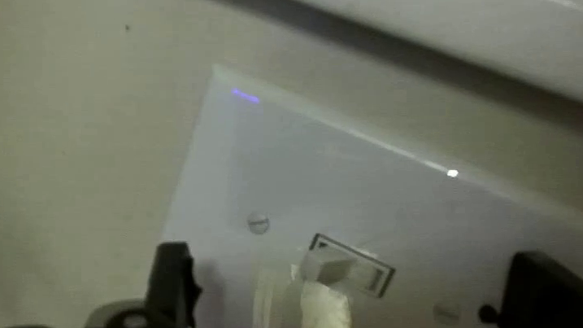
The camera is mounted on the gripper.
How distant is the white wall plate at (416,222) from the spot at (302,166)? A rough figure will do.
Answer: 4 centimeters.
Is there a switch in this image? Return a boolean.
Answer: True
